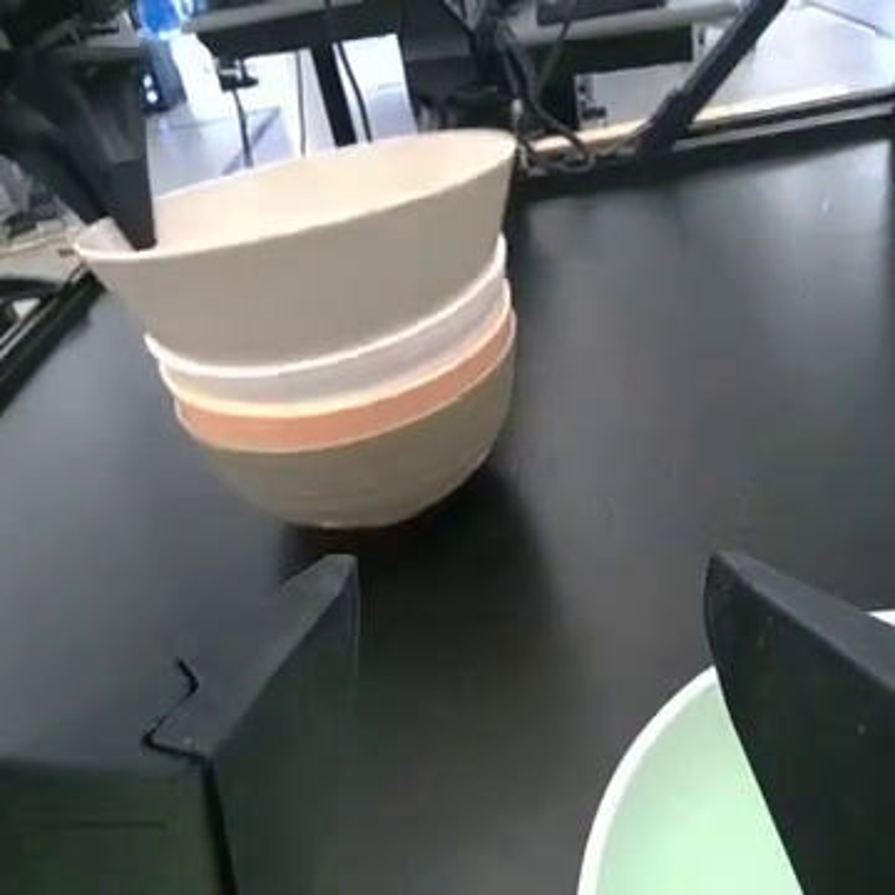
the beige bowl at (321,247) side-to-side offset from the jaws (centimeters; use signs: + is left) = +5.7
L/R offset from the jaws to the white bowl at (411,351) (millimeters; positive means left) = +30
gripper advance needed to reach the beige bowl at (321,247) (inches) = 6.7
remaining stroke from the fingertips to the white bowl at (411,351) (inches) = 7.7
